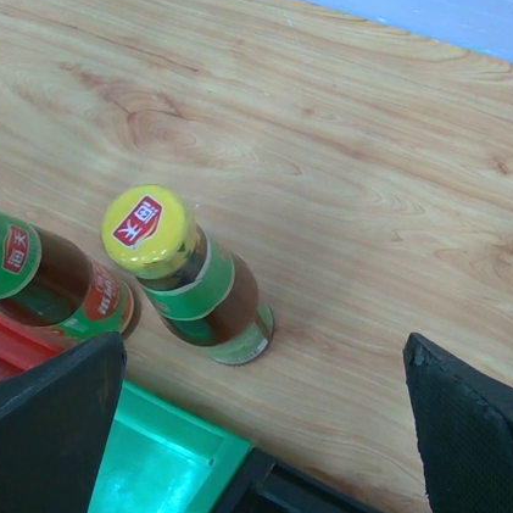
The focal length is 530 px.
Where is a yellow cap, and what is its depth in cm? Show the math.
Pixel: (149, 229)
Edge pixels: (116, 198), (183, 265)
Apparent size = √((183 − 116)² + (265 − 198)²) = 95 px
Actual size ≈ 3.3 cm
Depth = focal length × actual size ÷ apparent size = 530 × 3.3 ÷ 95 = 18.4 cm
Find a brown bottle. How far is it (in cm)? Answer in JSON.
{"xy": [195, 278], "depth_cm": 20.8}
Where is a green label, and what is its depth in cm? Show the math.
Pixel: (9, 257)
Edge pixels: (0, 297), (16, 219)
Apparent size = √((16 − 0)² + (297 − 219)²) = 80 px
Actual size ≈ 3.8 cm
Depth = focal length × actual size ÷ apparent size = 530 × 3.8 ÷ 80 = 25.2 cm
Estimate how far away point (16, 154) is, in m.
0.426
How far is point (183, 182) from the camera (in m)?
0.402
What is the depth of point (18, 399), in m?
0.095
